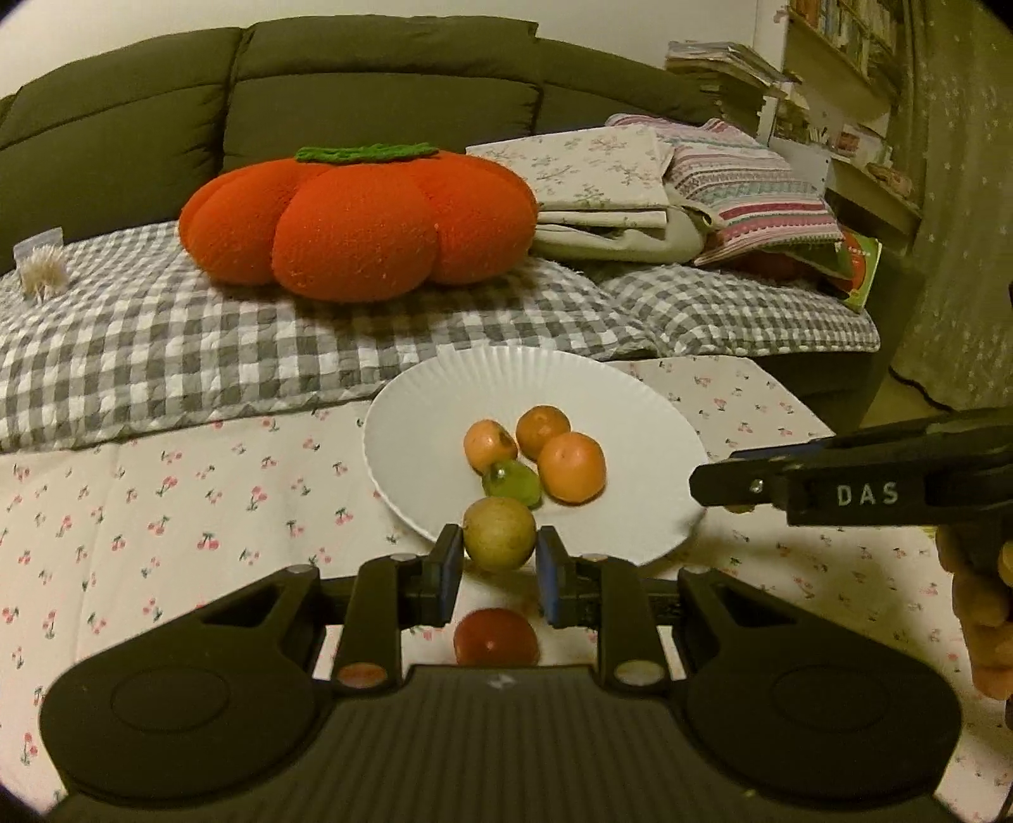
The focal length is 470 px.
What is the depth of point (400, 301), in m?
0.388
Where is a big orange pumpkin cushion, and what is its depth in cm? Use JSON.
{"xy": [349, 232], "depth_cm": 30.5}
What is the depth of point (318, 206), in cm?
30.1
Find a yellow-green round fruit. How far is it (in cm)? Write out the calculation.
Position in the image: (497, 524)
Opposite edges: (499, 497), (499, 571)
Apparent span = 571 - 497 = 74 px
Physical span ≈ 2.3 cm
Distance from the camera = focal length × physical span / apparent span = 470 × 2.3 / 74 = 14.6 cm
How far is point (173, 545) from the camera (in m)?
0.221
